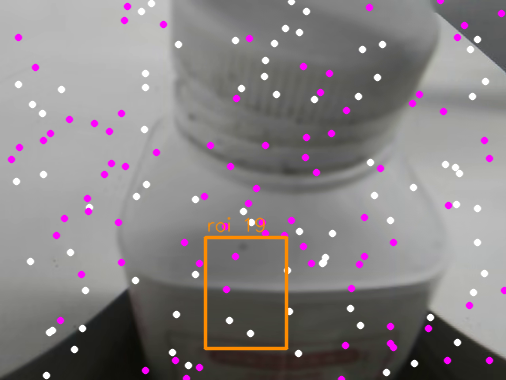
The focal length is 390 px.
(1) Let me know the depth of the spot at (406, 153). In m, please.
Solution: That's 0.264m.
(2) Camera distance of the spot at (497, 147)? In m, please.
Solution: About 0.277m.
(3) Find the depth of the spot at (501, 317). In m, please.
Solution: 0.167m.
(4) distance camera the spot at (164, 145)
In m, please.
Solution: Close to 0.248m.
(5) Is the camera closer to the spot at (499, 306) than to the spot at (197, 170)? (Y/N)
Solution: Y
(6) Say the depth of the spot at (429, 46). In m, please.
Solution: Looks like 0.420m.
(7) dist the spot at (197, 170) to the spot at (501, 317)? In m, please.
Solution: Approximately 0.159m.
